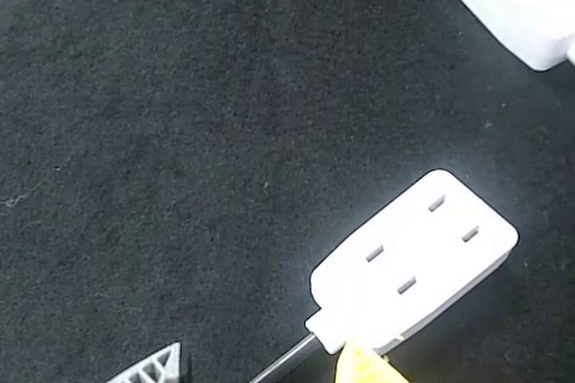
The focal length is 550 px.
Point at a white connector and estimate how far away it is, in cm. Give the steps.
Position in the image: (420, 255)
Opposite edges: (316, 337), (484, 203)
Size in the image = sqrt((484 - 316)**2 + (337 - 203)**2) = 215 px
Actual size ~ 5.6 cm
Depth = focal length * actual size / size in the image = 550 * 5.6 / 215 = 14.3 cm
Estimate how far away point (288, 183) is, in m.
0.180
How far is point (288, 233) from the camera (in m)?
0.174
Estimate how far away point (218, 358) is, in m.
0.165
